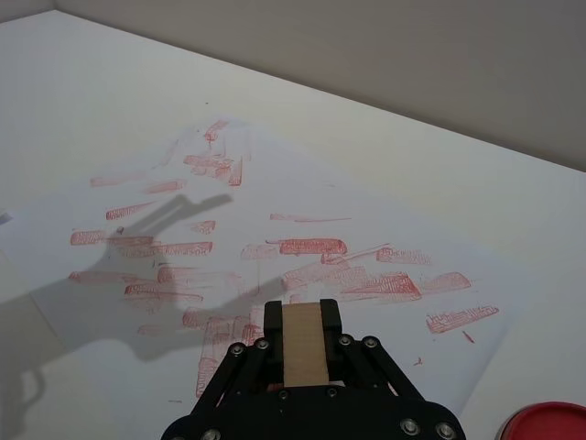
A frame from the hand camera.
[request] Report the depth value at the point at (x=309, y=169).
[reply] 28.7 cm
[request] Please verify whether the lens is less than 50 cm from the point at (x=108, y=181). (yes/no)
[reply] yes
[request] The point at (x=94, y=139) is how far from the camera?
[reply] 32.0 cm
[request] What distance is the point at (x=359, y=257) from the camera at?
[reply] 22.6 cm
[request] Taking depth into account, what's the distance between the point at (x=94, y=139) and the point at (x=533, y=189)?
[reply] 36.6 cm
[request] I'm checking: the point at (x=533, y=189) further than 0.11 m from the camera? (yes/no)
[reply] yes
